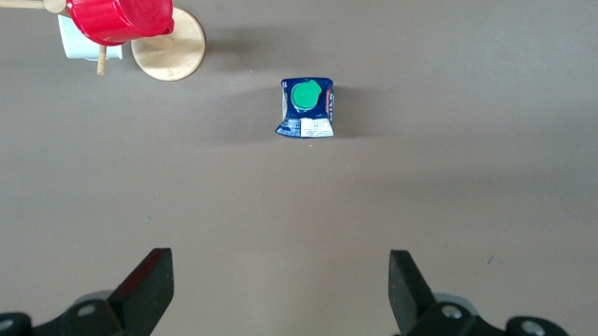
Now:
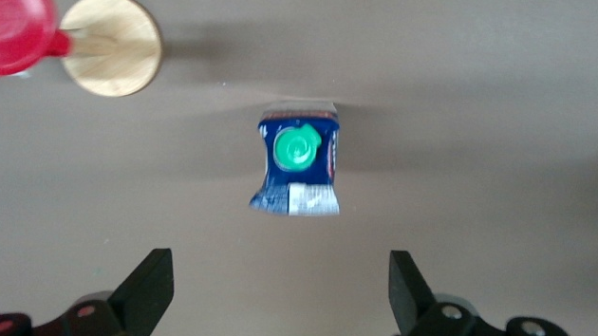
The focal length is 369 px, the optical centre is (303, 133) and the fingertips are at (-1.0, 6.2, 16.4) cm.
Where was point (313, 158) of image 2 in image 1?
[316, 102]
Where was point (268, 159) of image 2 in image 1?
[287, 102]
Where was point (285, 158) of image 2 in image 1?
[298, 102]
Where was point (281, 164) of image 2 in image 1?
[295, 105]
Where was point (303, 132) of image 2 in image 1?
[309, 85]
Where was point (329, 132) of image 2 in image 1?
[327, 85]
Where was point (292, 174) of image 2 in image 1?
[303, 112]
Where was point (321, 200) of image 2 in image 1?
[321, 128]
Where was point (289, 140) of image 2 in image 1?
[301, 90]
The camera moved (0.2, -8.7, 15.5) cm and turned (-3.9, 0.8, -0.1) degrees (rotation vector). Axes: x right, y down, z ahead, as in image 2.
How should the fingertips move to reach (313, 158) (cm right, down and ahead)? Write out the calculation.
In image 1: (316, 102)
Lens distortion: small
With the camera's turn undone = (316, 102) rotated by (3.9, -0.8, 0.1) degrees = (311, 77)
Disparity in y = 77 − 158 = -81 px
Pixels from centre = 77 − 133 = -56 px
Depth = (focal length × move down − pixels from centre × move ahead) ÷ disparity = (369 × (-8.7) − (-56) × 15.5) ÷ (-81) = (-3210.3 − (-868)) ÷ (-81) = -2342.3 ÷ (-81) = 28.9 cm
Right of the camera = (x − centre x) × depth ÷ focal length = (313 − 303) × 28.9 ÷ 369 = 0.8 cm
Down from the camera = (y − centre y) × depth ÷ focal length = (158 − 133) × 28.9 ÷ 369 = 2.0 cm
From the fingertips = (right, down, depth) − fingertips = (0.8, 2.0, 28.9) − (-1.0, 6.2, 16.4) = (1.8, -4.2, 12.5) cm
Would the fingertips close on that exact spot? no
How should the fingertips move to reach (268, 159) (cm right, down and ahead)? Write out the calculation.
In image 1: (287, 102)
Lens distortion: small
With the camera's turn undone = (287, 102) rotated by (3.9, -0.8, 0.1) degrees = (282, 76)
Disparity in y = 76 − 159 = -83 px
Pixels from centre = 76 − 133 = -57 px
Depth = (focal length × move down − pixels from centre × move ahead) ÷ disparity = (369 × (-8.7) − (-57) × 15.5) ÷ (-83) = (-3210.3 − (-883.5)) ÷ (-83) = -2326.8 ÷ (-83) = 28.0 cm
Right of the camera = (x − centre x) × depth ÷ focal length = (268 − 303) × 28.0 ÷ 369 = -2.7 cm
Down from the camera = (y − centre y) × depth ÷ focal length = (159 − 133) × 28.0 ÷ 369 = 2.0 cm
From the fingertips = (right, down, depth) − fingertips = (-2.7, 2.0, 28.0) − (-1.0, 6.2, 16.4) = (-1.7, -4.2, 11.6) cm
Would the fingertips close on that exact spot? no
